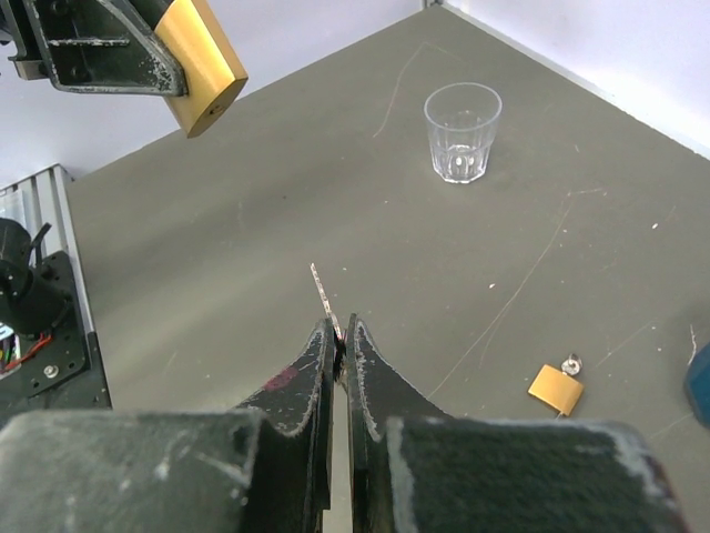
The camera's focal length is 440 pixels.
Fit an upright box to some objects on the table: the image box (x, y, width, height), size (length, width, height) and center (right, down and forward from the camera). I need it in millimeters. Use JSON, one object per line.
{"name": "clear drinking glass", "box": [424, 82, 79, 102], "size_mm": [82, 78, 87], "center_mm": [127, -155, 520]}

